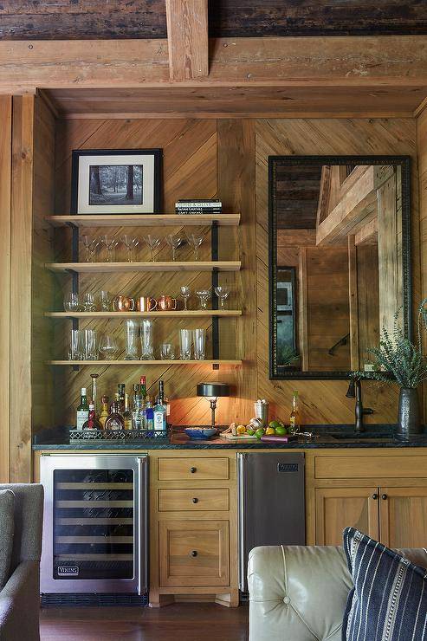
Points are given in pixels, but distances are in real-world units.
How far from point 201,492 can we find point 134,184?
6.73 feet

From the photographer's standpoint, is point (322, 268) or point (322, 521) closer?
point (322, 521)

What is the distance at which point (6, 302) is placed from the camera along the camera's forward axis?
3.62m

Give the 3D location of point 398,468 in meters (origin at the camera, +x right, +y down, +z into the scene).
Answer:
(1.04, 0.83, 3.46)

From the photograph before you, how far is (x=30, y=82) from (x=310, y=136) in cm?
182

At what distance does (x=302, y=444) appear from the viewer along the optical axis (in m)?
3.45

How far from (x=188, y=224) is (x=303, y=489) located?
1843 millimetres

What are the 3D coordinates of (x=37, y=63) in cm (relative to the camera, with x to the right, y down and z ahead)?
(-104, -152, 364)

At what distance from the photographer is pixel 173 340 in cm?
411

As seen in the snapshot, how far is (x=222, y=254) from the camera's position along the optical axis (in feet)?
13.6

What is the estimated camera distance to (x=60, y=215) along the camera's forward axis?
4184 mm

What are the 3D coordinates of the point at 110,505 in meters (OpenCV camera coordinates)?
(-0.58, 1.03, 3.44)

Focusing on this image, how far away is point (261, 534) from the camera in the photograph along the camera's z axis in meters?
3.40

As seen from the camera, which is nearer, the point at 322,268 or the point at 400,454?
the point at 400,454

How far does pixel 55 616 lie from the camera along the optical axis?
3291 millimetres

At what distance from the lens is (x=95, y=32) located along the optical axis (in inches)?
144

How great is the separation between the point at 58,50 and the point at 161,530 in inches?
112

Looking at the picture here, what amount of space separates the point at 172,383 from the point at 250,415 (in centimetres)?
56

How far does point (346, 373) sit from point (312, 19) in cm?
219

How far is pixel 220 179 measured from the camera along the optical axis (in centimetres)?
417

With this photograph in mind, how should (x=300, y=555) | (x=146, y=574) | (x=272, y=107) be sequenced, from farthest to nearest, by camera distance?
(x=272, y=107)
(x=146, y=574)
(x=300, y=555)

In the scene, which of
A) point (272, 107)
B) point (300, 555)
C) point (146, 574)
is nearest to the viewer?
point (300, 555)

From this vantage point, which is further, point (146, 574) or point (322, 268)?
point (322, 268)
